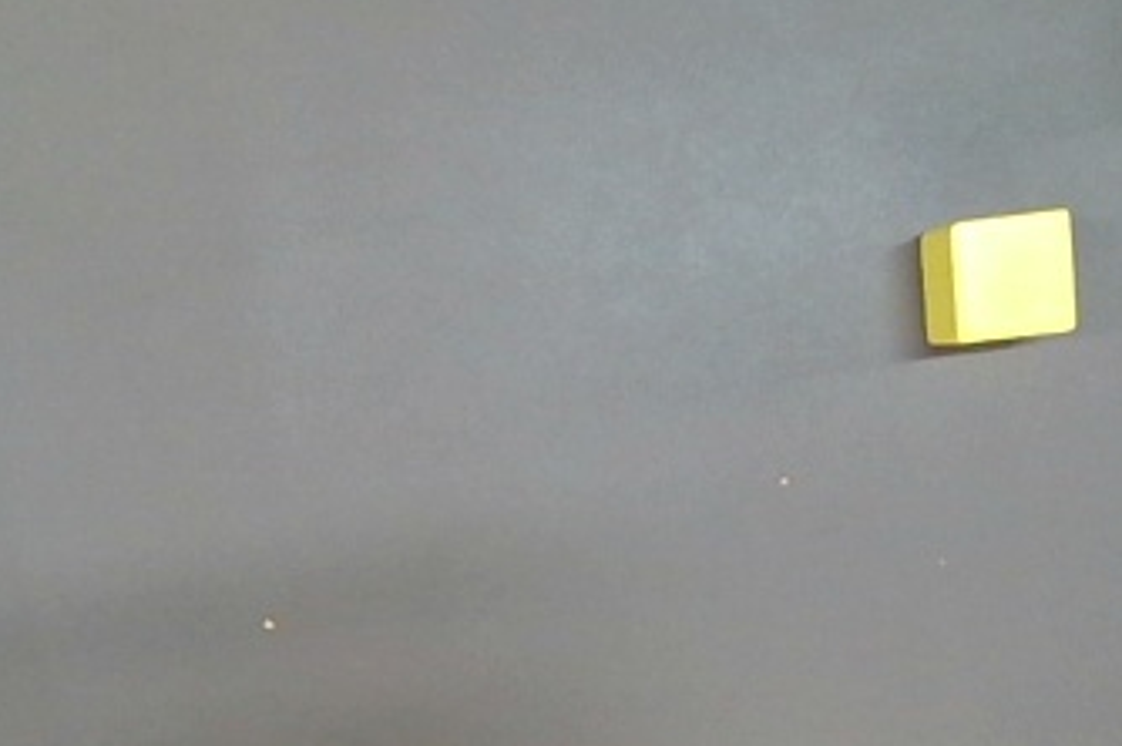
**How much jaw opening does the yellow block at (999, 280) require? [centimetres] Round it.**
6cm

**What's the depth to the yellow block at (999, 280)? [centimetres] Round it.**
53cm

